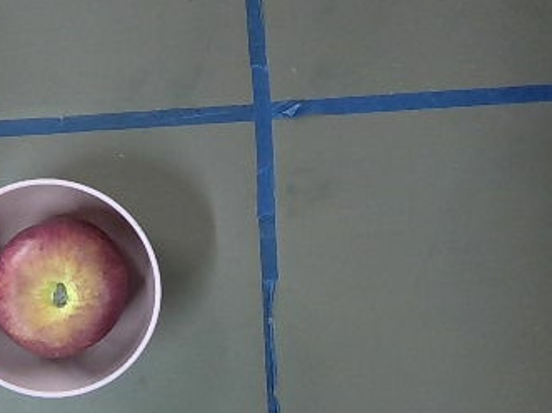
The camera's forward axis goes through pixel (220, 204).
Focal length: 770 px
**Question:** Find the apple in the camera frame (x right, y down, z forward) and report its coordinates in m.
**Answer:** [-0.084, 0.045, 0.399]

